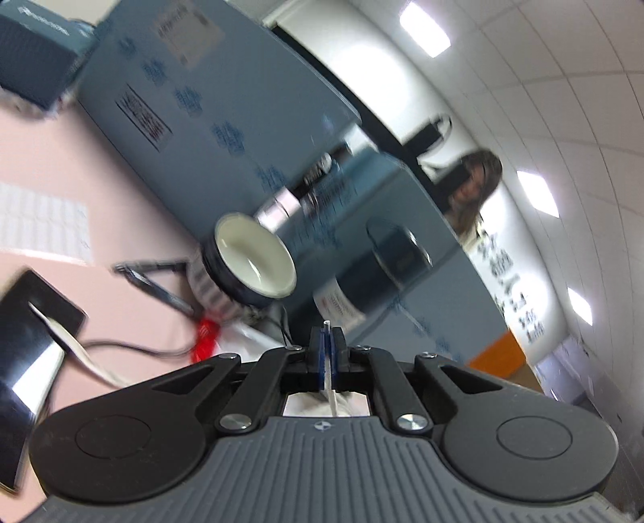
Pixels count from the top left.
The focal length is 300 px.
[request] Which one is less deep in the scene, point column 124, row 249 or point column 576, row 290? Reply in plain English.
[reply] Should be point column 124, row 249.
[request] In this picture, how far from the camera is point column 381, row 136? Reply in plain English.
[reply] Estimated at 43.0 centimeters.
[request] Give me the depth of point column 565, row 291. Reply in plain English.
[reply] Looks like 407.8 centimeters.
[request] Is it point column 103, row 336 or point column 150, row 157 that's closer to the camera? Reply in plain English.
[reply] It's point column 103, row 336.
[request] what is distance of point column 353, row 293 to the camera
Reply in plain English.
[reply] Somewhere near 36.1 centimeters.
